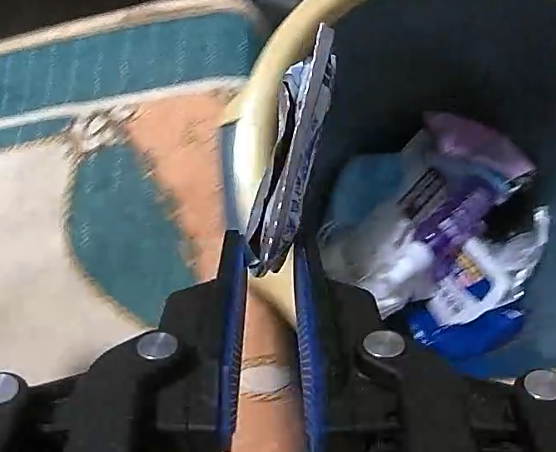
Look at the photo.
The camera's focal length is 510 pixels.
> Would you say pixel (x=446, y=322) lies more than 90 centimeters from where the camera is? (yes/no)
No.
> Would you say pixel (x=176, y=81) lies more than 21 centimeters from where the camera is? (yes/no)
Yes.
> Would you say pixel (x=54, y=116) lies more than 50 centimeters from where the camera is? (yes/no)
No.
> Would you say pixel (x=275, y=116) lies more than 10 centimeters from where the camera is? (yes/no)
Yes.
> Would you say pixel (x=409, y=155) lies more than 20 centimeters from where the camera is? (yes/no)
Yes.
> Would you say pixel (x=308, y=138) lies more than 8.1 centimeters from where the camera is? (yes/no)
Yes.
